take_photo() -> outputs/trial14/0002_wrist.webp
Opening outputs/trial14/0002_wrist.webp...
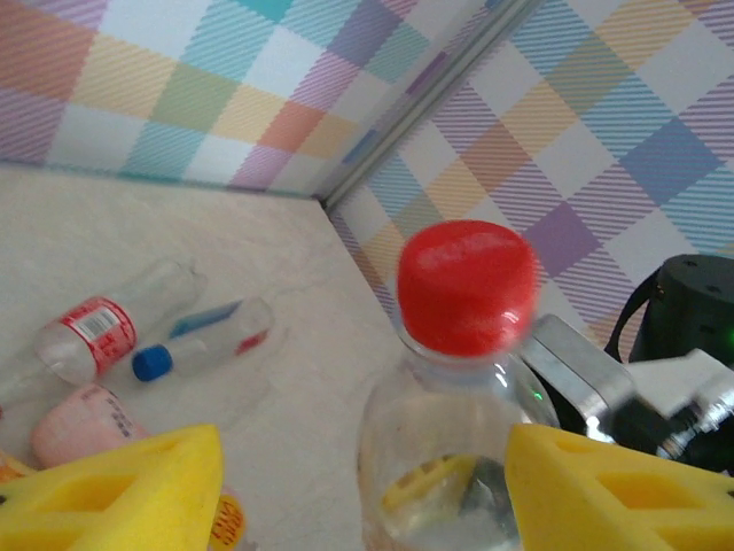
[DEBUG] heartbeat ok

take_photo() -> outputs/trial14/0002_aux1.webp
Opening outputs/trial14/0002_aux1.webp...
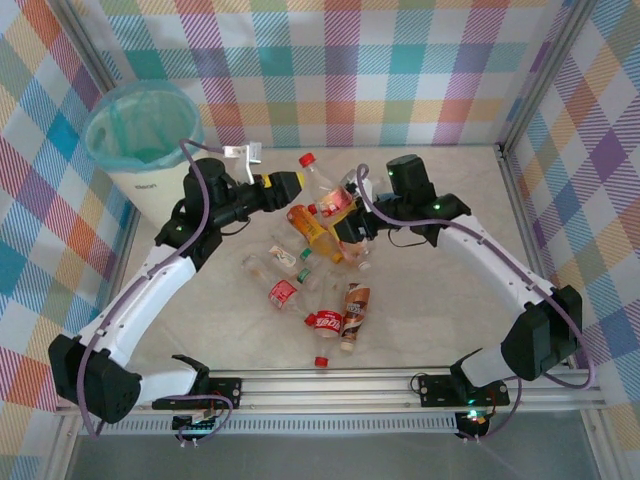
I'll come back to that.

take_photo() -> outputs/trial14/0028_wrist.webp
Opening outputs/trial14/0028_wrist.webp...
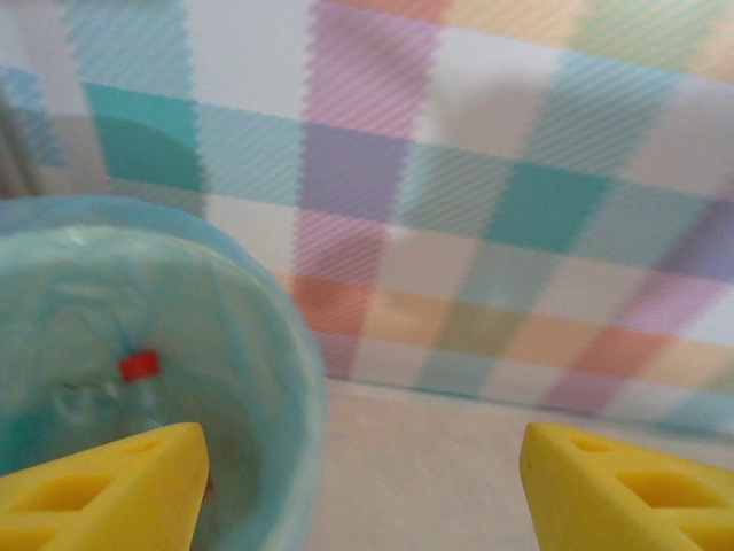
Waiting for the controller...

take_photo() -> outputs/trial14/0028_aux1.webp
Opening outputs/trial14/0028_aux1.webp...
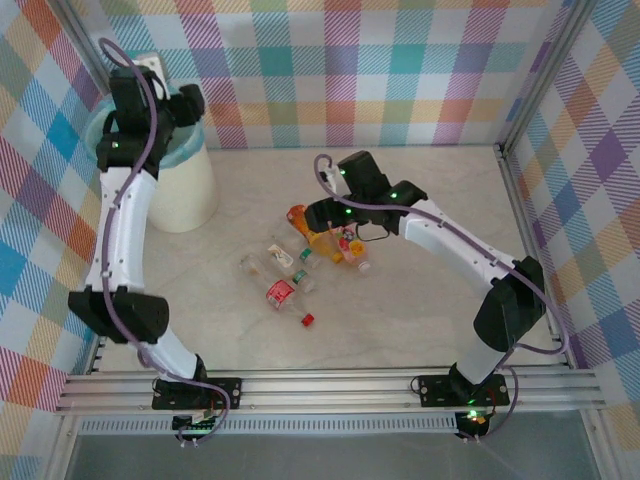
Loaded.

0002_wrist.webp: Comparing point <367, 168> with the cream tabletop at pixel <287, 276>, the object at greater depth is point <367, 168>.
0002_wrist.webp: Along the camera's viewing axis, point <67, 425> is 32 centimeters out.
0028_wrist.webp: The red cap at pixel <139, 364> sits 36 centimeters from the camera.
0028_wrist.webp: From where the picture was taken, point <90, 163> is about 40 centimeters away.
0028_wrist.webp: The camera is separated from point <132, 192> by 42 centimeters.
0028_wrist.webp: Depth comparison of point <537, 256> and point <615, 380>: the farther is point <615, 380>.
